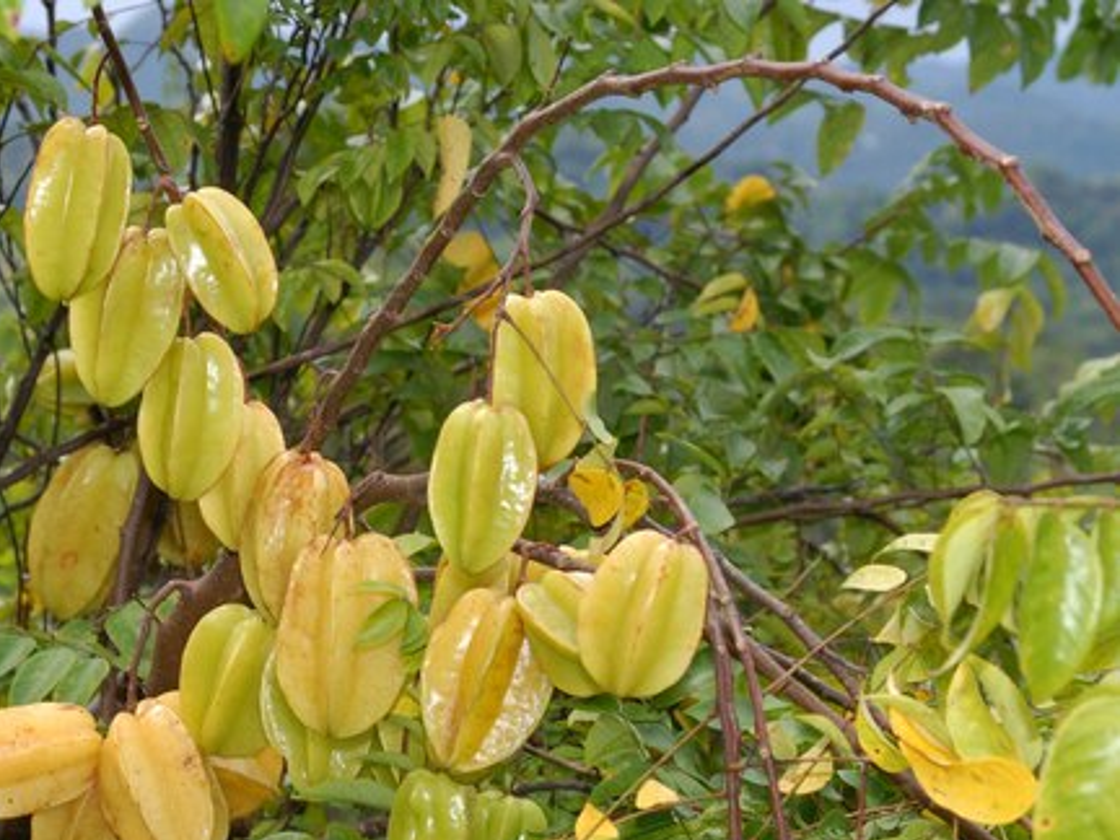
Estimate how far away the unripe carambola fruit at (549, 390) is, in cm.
119.0
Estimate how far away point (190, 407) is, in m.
1.291
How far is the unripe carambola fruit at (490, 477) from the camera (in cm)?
111.1
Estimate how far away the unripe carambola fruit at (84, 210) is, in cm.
124.5
